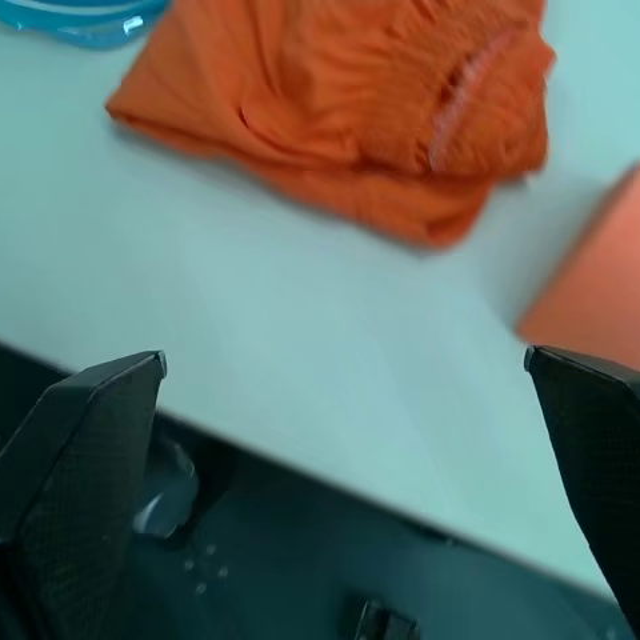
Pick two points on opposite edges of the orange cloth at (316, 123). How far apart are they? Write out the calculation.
True span ≈ 18.7 cm
Edge pixels: (124, 123), (544, 123)
Span in the image = 544 - 124 = 420 px
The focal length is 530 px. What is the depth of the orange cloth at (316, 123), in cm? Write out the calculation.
Distance = focal length · true span / span in the image = 530 · 18.7 / 420 = 23.6 cm
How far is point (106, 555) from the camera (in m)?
0.073
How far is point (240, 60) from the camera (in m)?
0.233
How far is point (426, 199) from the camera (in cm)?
22.5
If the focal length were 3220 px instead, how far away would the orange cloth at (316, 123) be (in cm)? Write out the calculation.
Distance = focal length · true span / span in the image = 3220 · 18.7 / 420 = 143.4 cm
